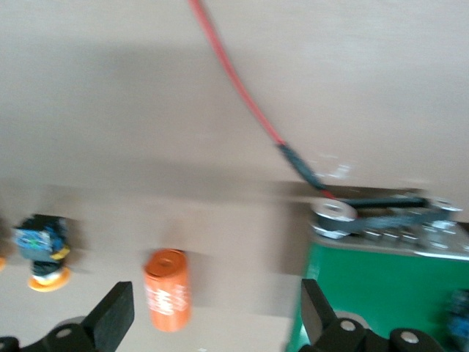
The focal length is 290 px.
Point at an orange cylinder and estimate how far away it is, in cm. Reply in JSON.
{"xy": [166, 273], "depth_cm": 28.5}
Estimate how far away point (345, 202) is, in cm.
23.3
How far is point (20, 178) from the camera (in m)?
0.287
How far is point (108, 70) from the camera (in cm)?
23.4
